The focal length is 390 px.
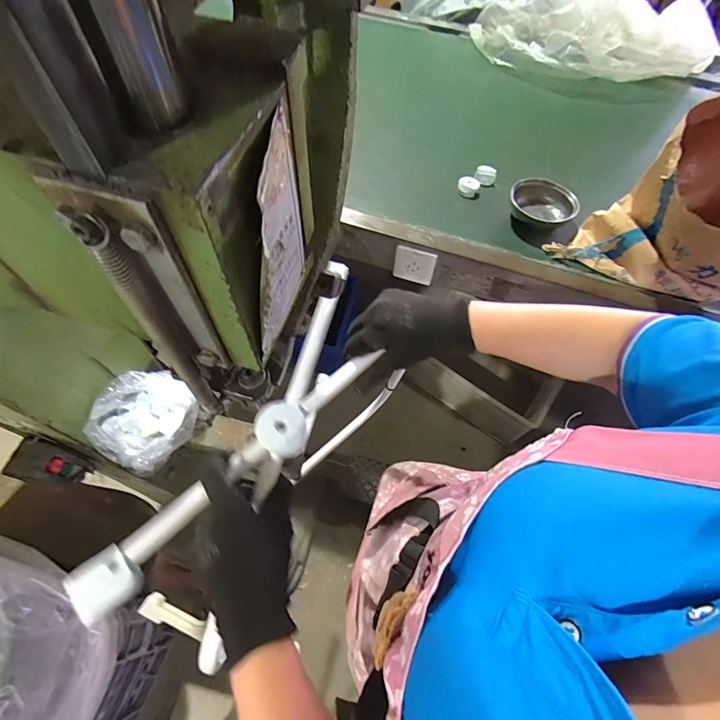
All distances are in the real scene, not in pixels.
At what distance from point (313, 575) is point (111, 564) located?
1095mm

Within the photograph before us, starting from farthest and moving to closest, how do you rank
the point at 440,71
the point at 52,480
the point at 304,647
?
1. the point at 440,71
2. the point at 304,647
3. the point at 52,480

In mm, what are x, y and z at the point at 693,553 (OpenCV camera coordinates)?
(145, 84, 169)

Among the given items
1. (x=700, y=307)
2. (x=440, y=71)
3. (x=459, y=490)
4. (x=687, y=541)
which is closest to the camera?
(x=687, y=541)

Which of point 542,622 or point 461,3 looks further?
point 461,3

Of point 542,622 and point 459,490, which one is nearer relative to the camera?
point 542,622

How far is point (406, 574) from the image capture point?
0.354 meters

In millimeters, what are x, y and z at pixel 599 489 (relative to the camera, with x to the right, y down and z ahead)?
(133, 72, 214)

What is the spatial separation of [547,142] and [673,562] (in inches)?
66.71

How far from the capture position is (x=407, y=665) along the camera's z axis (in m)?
0.209

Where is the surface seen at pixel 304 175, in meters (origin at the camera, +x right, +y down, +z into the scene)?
(-0.030, -0.100, 0.209)

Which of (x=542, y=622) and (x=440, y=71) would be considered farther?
(x=440, y=71)

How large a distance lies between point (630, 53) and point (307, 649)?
2.176 m

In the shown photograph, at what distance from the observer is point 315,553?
4.225 feet

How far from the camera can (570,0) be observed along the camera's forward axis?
1207 mm

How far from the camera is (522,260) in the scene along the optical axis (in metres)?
0.811

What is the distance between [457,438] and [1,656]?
141.7cm

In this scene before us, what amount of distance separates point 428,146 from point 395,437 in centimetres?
121.0

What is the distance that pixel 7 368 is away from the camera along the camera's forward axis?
0.397 meters

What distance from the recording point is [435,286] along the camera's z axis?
3.019ft

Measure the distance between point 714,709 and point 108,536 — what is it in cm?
84.3

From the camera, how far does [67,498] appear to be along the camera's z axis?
0.696 m

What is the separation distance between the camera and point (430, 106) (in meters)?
1.522
